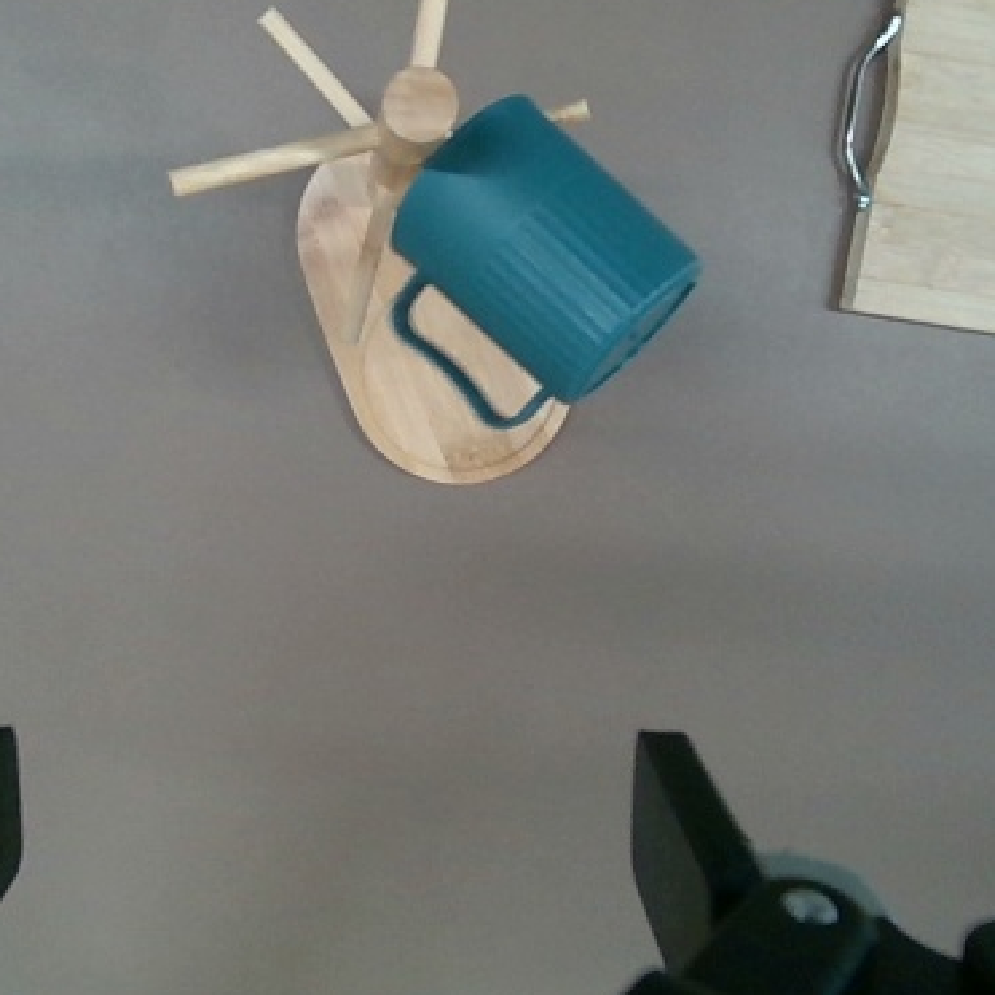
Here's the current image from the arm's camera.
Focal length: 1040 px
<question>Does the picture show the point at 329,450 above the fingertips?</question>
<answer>yes</answer>
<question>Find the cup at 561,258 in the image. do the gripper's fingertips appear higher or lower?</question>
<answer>lower</answer>
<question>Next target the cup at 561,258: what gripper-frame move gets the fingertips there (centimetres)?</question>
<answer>right: 7.1; up: 9.4; forward: 22.0</answer>
